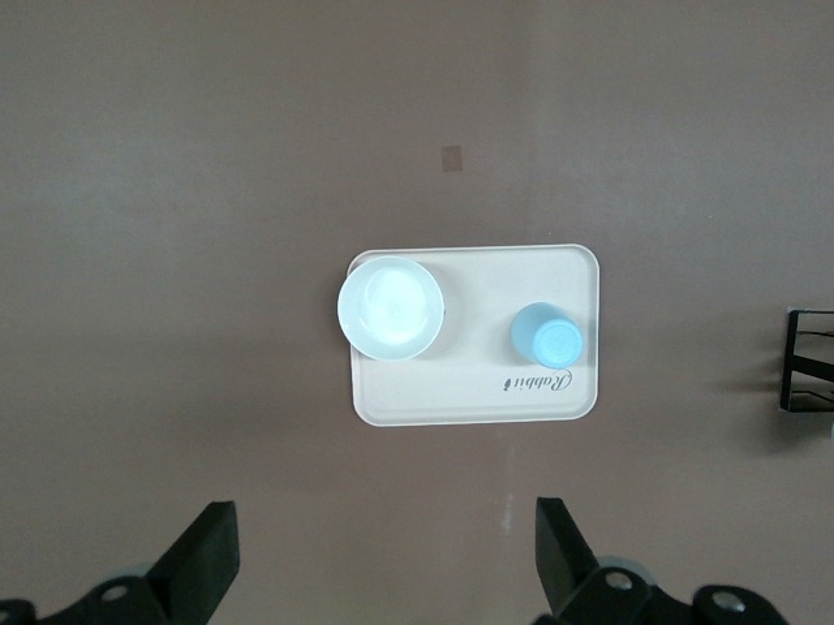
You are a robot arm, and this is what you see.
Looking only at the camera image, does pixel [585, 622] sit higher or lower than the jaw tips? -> lower
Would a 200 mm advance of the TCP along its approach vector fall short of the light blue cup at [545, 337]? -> yes
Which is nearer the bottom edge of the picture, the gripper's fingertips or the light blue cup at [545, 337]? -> the gripper's fingertips
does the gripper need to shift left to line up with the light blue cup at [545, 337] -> no
